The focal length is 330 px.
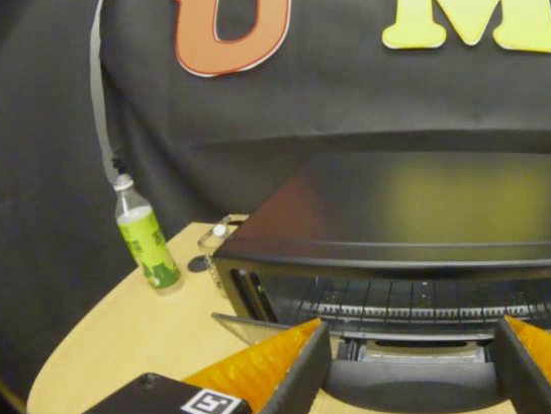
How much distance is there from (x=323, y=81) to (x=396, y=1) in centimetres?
21.6

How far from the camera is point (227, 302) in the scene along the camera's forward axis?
0.467 metres

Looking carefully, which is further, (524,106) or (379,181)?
(524,106)

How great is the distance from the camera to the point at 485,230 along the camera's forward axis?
6.70 inches

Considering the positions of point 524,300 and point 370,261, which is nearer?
point 370,261

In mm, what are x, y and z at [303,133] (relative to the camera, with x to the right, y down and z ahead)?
(45, -149, 580)

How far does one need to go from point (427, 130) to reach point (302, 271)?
1.378ft

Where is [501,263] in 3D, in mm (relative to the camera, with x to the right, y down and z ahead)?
(114, 35, 139)

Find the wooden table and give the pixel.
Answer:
(103, 344)

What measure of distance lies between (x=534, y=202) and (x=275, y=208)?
20.0cm

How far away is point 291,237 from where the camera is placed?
21.8cm

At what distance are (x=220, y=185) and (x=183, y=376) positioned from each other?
44.5cm

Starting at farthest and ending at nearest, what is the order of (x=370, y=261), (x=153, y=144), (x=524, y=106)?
(x=153, y=144) > (x=524, y=106) > (x=370, y=261)

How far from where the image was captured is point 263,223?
24.7 centimetres

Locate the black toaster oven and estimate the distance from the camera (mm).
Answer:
(448, 254), 160 mm

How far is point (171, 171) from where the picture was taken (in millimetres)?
750

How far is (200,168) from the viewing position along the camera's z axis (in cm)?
70.3

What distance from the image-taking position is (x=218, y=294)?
49.0cm

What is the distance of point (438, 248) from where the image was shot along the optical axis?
167 millimetres
